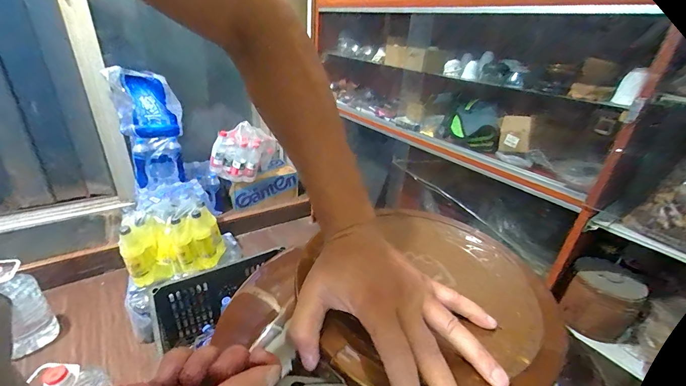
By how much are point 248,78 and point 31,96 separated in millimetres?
1932

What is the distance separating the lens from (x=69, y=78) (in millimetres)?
1490

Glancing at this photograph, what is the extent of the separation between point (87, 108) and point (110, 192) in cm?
47.0

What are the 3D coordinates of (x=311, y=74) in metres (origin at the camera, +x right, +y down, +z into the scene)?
(-0.029, -0.109, 0.287)

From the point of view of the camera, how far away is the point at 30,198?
1589mm

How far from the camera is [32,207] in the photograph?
1588mm

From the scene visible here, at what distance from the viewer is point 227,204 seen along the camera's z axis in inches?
72.18

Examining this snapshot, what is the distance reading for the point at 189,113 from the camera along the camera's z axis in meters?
2.02

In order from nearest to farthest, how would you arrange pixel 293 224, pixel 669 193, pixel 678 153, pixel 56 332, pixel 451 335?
pixel 451 335
pixel 669 193
pixel 678 153
pixel 56 332
pixel 293 224

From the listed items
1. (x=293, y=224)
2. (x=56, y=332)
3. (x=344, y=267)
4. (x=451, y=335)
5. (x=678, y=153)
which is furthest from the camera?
(x=293, y=224)

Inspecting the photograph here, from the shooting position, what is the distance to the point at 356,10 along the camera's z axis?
49.61 inches

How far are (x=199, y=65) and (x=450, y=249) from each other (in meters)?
2.22

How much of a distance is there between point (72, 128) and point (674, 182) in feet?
7.70

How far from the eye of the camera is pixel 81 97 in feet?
5.02

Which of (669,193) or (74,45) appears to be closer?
(669,193)

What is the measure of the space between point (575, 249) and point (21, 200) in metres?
2.42

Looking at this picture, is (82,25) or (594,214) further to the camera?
(82,25)

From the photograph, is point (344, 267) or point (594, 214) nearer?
point (344, 267)

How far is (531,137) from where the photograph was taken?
90.1 centimetres

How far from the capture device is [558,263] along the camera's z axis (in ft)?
2.80

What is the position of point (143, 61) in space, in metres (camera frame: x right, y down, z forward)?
(-1.283, -0.845, 1.993)

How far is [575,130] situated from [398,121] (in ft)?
1.86

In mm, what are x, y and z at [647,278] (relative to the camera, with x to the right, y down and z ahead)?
(828, 232, 839)
